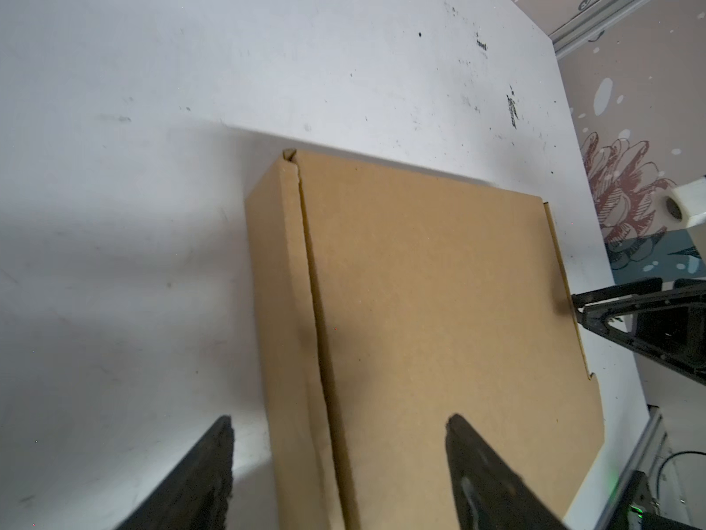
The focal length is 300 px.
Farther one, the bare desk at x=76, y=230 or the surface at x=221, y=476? the bare desk at x=76, y=230
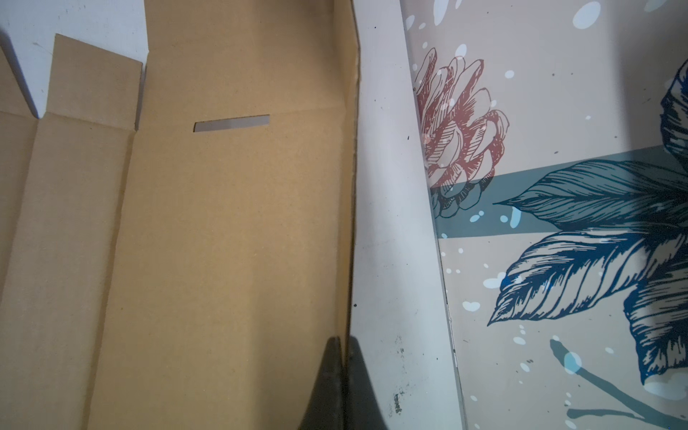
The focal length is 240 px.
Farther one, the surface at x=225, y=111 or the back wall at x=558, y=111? the back wall at x=558, y=111
